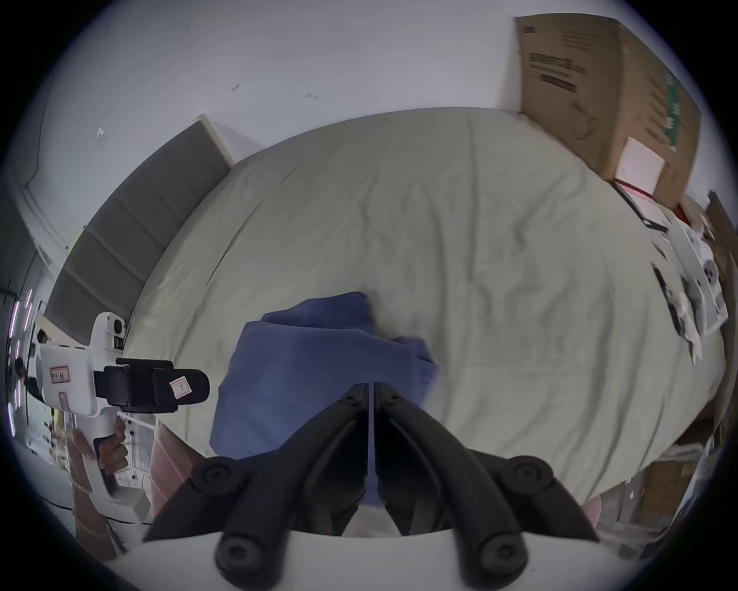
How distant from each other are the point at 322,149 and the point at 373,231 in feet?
1.59

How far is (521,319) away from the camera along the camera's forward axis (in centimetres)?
20.0

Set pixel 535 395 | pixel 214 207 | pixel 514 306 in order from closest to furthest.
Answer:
1. pixel 535 395
2. pixel 514 306
3. pixel 214 207

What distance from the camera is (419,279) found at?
25.7 cm

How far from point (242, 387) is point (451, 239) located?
0.31 metres

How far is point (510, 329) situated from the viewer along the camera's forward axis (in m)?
0.20

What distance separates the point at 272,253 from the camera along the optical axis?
353 mm

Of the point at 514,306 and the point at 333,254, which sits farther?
the point at 333,254

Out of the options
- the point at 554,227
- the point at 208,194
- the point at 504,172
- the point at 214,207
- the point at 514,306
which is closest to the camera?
the point at 514,306

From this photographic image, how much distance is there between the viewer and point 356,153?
502mm

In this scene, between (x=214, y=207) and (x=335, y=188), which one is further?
(x=214, y=207)

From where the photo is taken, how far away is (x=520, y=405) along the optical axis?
0.521 feet

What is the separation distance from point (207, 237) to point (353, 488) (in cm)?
65.7

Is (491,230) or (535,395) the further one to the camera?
(491,230)

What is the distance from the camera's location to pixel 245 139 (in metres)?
0.85

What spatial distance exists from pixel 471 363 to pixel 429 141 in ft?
1.78

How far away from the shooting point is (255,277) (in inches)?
13.16

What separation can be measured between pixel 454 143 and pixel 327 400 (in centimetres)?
59.9

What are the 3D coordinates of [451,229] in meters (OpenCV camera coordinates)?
(0.116, -0.095, 0.287)

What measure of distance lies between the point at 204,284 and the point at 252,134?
96.8cm

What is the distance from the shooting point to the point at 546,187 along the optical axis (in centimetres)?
29.4

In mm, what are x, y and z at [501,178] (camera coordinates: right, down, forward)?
(252, -224, 328)

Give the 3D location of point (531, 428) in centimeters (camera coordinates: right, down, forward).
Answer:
(15.4, 12.6, 14.4)
